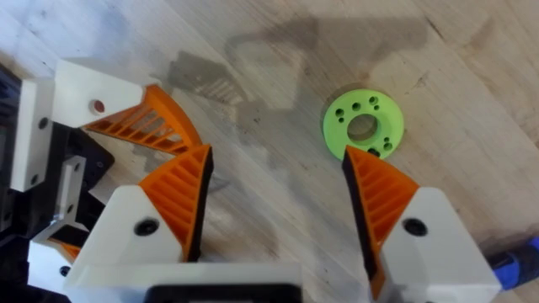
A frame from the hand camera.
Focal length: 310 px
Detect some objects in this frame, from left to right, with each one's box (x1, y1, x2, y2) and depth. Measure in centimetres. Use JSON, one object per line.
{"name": "green round plastic disc", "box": [323, 89, 404, 160], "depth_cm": 34.4}
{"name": "blue and black tool", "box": [487, 237, 539, 290], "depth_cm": 37.7}

